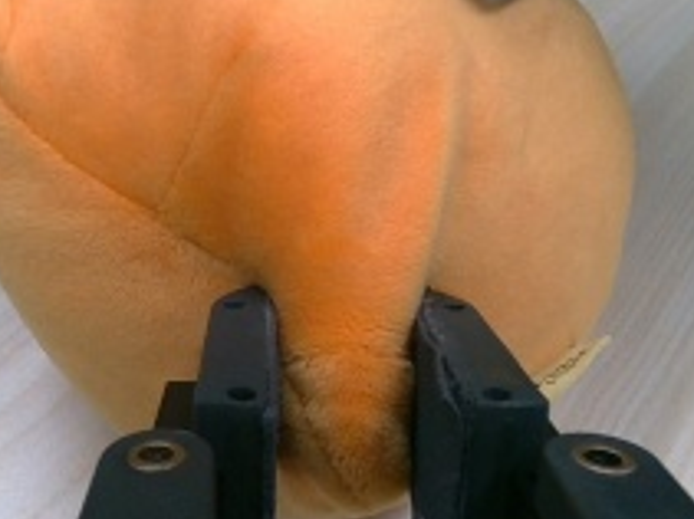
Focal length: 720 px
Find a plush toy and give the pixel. (343, 395)
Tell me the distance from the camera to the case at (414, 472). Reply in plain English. I can't tell, because I don't see any case.
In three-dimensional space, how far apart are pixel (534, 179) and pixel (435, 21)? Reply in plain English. It comes to 3.3 centimeters.
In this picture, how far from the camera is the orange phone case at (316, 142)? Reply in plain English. I'd need a view that shows the orange phone case, and this one doesn't.
